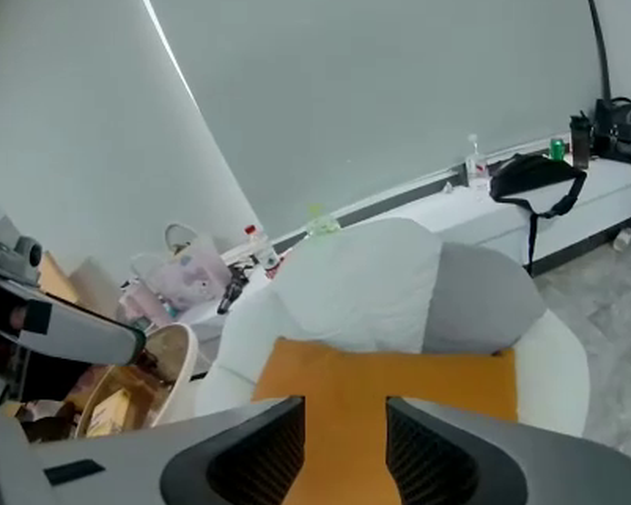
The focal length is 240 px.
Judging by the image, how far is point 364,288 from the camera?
0.561 metres

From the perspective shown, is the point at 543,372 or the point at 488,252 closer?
the point at 543,372

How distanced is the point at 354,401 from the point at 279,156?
0.738 m

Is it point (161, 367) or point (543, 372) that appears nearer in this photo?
point (543, 372)

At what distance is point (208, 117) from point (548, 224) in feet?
4.032

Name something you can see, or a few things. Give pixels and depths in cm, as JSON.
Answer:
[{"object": "cushion", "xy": [391, 381], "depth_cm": 37.2}]

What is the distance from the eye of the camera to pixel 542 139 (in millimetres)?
687

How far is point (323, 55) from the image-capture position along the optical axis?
2.070ft

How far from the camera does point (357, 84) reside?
66.9 cm

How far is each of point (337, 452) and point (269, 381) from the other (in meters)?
0.217

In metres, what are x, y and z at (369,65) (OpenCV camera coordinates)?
(0.148, -0.590, 0.638)

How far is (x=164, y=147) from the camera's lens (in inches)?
32.76

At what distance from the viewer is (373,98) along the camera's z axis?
68.6cm

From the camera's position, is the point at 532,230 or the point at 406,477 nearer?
the point at 406,477

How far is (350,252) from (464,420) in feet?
1.749

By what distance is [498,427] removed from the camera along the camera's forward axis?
5.3cm

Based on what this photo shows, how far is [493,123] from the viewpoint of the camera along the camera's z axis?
27.11 inches

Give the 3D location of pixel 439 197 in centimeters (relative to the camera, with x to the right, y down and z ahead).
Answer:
(47.8, -22.5, 84.5)
